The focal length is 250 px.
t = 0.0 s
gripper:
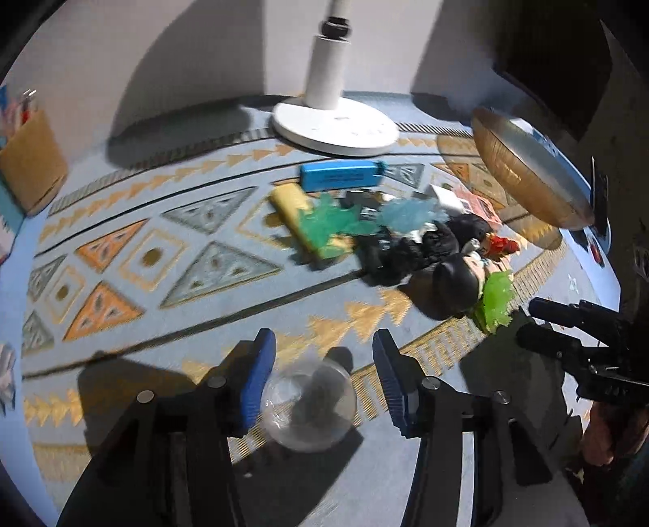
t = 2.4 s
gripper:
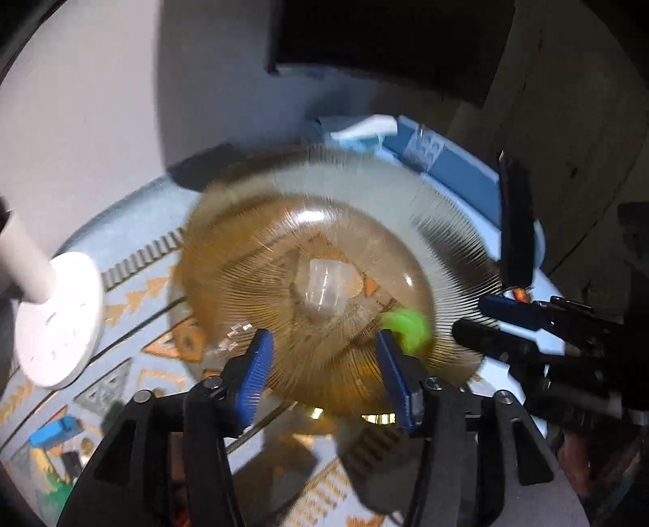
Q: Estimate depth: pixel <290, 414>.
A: 16.2 cm
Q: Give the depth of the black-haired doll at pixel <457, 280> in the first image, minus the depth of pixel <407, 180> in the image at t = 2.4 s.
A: -12.5 cm
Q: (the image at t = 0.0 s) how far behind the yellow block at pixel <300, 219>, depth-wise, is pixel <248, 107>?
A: 12.3 cm
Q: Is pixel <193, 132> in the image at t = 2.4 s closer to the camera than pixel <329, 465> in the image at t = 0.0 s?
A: no
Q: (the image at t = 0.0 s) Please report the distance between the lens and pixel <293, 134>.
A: 23.1 cm
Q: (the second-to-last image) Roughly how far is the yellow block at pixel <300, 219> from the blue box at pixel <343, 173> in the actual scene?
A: 6.9 cm
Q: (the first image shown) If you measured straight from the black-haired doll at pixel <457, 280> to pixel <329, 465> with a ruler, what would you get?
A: 13.1 cm
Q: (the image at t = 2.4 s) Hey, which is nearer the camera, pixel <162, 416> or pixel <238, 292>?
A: pixel <162, 416>
